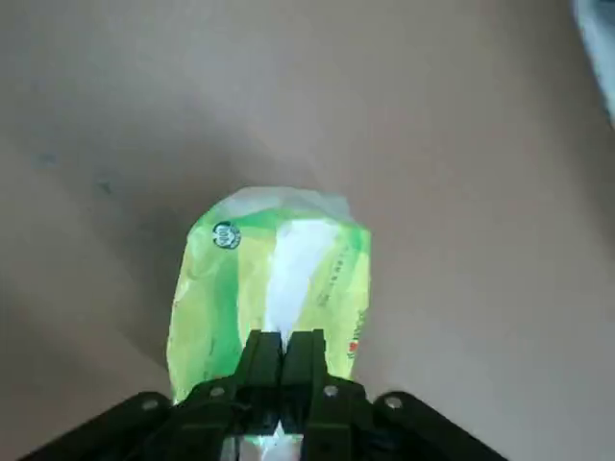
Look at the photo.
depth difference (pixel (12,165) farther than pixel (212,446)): 125 mm
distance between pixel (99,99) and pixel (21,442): 220 mm
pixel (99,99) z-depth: 205 mm
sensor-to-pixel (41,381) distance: 230 mm
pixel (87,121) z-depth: 206 mm
